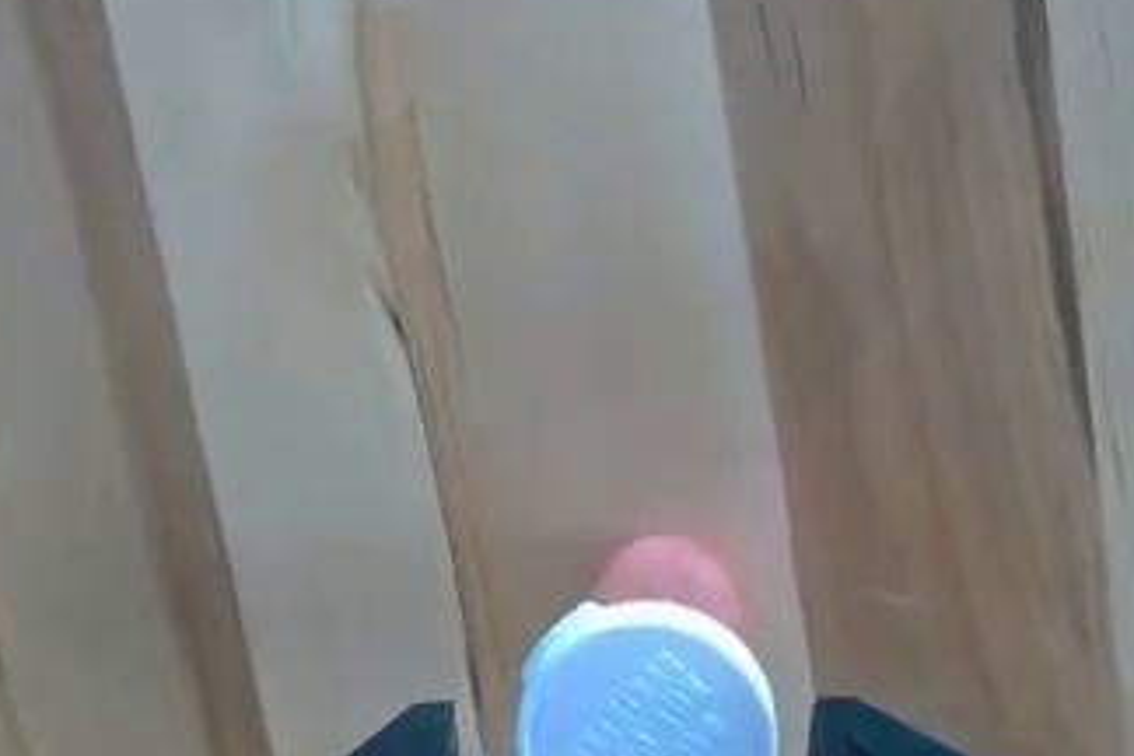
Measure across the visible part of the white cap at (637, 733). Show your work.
Physical span ≈ 2.6 cm
Edge pixels: (516, 733), (775, 733)
Span in pixels = 775 − 516 = 259 px
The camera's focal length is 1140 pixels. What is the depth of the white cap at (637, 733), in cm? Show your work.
Depth = focal length × physical span / span in pixels = 1140 × 2.6 / 259 = 11.4 cm
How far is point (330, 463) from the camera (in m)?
0.183
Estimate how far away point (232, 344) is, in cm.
18.1
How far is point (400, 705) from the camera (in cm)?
19.0
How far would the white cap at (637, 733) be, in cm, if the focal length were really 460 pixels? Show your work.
Depth = focal length × physical span / span in pixels = 460 × 2.6 / 259 = 4.6 cm
